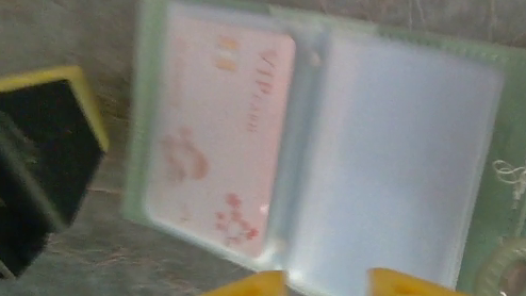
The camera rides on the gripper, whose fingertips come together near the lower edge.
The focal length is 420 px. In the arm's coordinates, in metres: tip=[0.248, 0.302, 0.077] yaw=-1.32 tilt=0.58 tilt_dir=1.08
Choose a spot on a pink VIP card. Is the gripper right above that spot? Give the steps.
Pink VIP card: at (227, 75)
Going straight down, the gripper lands at: (392, 226)
Error right in the image ~ -0.065 m
Error up in the image ~ 0.052 m
Image right, in the arm's axes = (cos(yaw), sin(yaw)) = (cos(-1.32), sin(-1.32)) = (0.248, -0.969)
Image up, in the arm's axes = (-sin(yaw), cos(yaw)) = (0.969, 0.248)
Move = error right * image right + error up * image up = -0.065 * (0.248, -0.969) + 0.052 * (0.969, 0.248) = (0.034, 0.076) m
Target = tip + move = (0.248, 0.302) + (0.034, 0.076) = (0.282, 0.378) m
Distance to move = sqrt(0.034**2 + 0.076**2) = 0.083 m
Lined up (within 0.02 m)? 0.083 >= 0.02, so no
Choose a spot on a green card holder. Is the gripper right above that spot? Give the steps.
Green card holder: at (508, 230)
Going straight down, the gripper lands at: (392, 226)
Error right in the image ~ 0.035 m
Error up in the image ~ 0.001 m
Image right, in the arm's axes = (cos(yaw), sin(yaw)) = (cos(-1.32), sin(-1.32)) = (0.248, -0.969)
Image up, in the arm's axes = (-sin(yaw), cos(yaw)) = (0.969, 0.248)
Move = error right * image right + error up * image up = 0.035 * (0.248, -0.969) + 0.001 * (0.969, 0.248) = (0.010, -0.034) m
Target = tip + move = (0.248, 0.302) + (0.010, -0.034) = (0.258, 0.268) m
Distance to move = sqrt(0.010**2 + (-0.034)**2) = 0.035 m
Lined up (within 0.02 m)? 0.035 >= 0.02, so no
